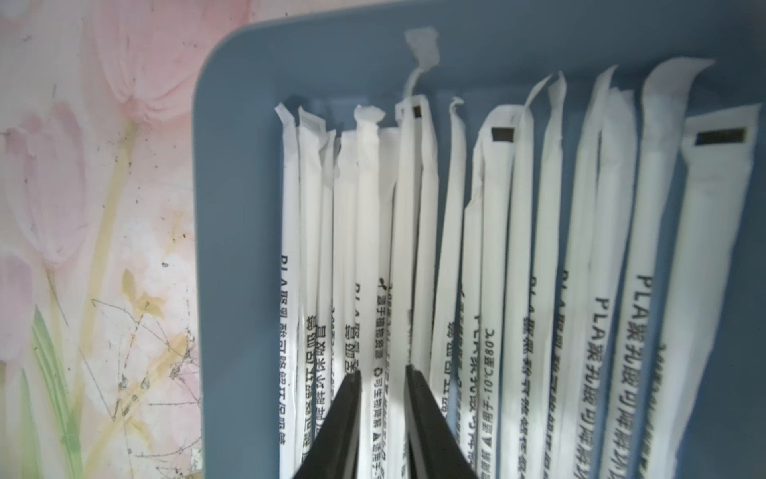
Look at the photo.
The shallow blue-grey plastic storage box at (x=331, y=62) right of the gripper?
Nope.
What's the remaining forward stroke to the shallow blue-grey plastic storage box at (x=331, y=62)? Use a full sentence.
The approach depth from the fingertips to the shallow blue-grey plastic storage box at (x=331, y=62) is about 5.3 centimeters.
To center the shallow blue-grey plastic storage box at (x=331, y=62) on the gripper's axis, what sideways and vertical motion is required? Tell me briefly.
The gripper should go 1.9 centimeters left and 9.7 centimeters up.
